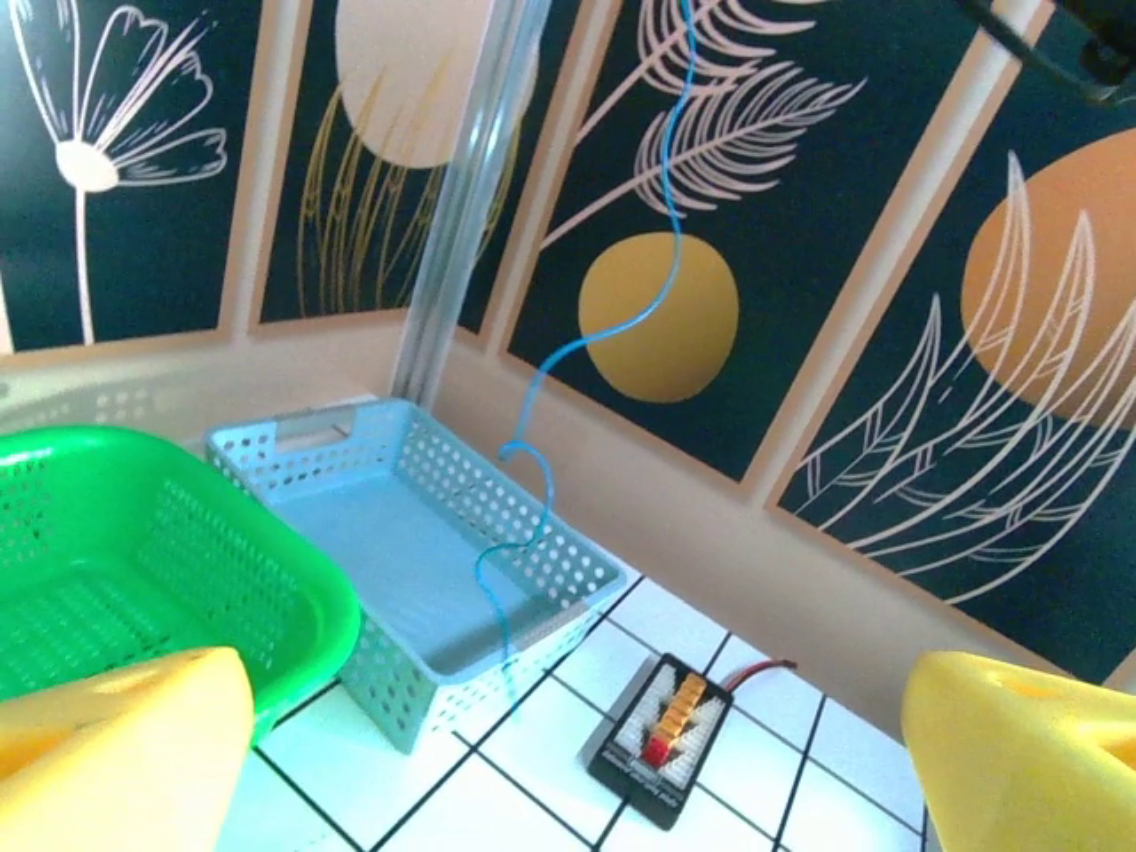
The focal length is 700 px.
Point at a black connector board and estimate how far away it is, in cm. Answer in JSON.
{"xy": [652, 755], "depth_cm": 49.2}
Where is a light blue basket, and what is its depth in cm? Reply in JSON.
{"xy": [380, 487], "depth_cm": 68.5}
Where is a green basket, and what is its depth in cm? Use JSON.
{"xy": [135, 558], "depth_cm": 48.5}
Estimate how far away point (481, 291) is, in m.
0.83
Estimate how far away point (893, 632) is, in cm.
67.6
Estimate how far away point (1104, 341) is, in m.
0.55
